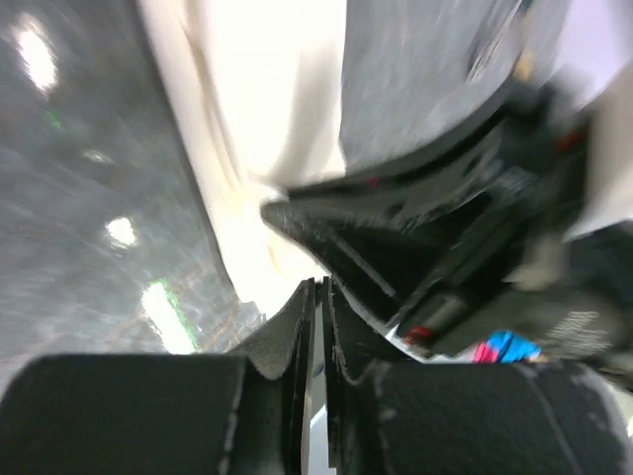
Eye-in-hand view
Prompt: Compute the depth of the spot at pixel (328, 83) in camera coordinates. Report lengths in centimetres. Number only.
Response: 20.8

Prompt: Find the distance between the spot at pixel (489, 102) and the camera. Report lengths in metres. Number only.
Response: 0.141

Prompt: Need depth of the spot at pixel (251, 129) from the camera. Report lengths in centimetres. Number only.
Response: 18.3

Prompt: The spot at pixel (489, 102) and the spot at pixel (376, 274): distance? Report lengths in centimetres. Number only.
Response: 7.9

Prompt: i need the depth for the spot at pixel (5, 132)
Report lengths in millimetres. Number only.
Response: 115

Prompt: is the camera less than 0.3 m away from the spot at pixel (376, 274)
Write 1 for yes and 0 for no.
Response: 1

